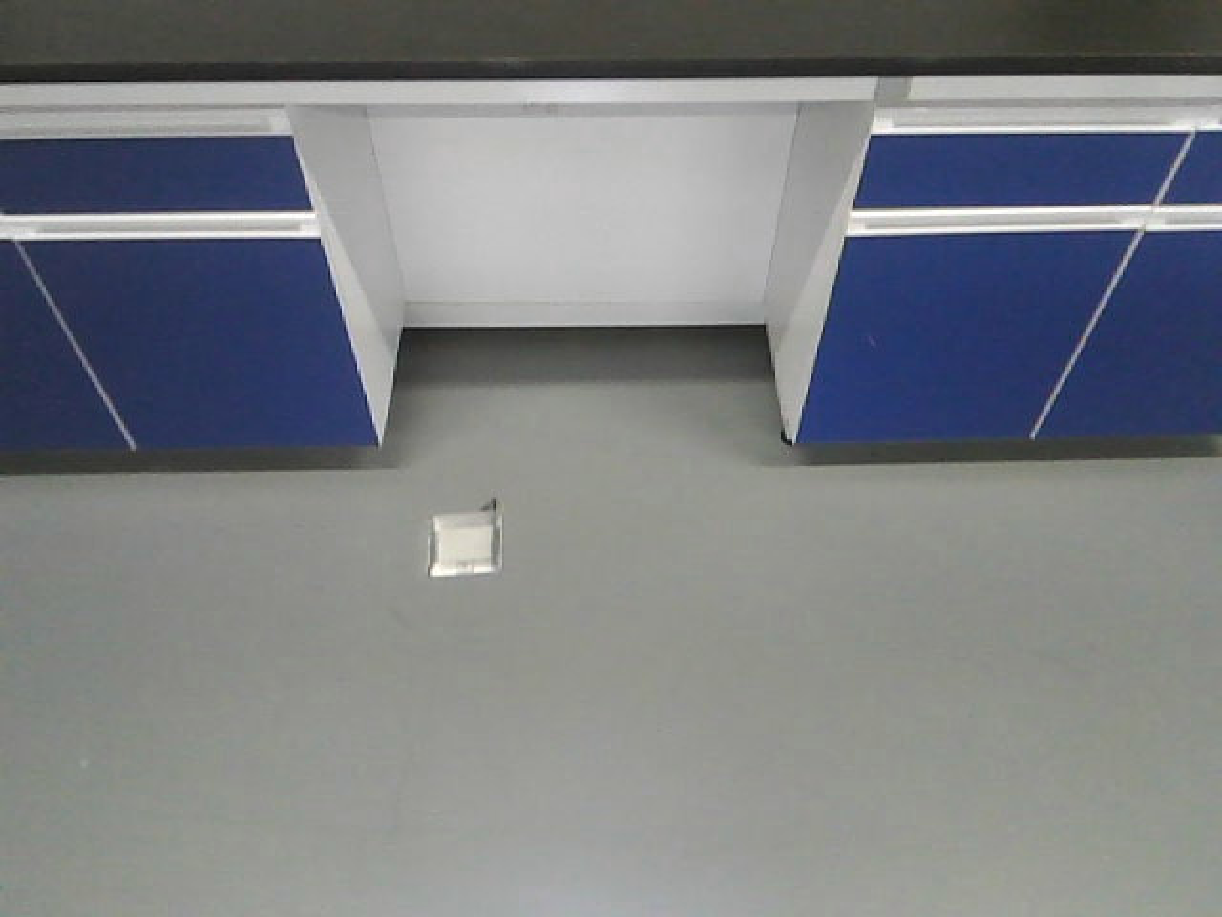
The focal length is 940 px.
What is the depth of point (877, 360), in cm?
146.3
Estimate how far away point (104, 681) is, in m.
1.401
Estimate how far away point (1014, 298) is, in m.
1.398
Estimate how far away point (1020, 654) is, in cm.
141.8
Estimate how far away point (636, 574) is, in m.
1.517
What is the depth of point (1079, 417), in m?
1.622
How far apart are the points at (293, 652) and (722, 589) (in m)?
0.669
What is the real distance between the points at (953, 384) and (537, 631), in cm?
77.1
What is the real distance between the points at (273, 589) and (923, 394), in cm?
109.5
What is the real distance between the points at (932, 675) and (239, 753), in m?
1.014
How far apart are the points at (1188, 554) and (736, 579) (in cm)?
73.2
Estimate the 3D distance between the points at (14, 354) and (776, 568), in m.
1.232
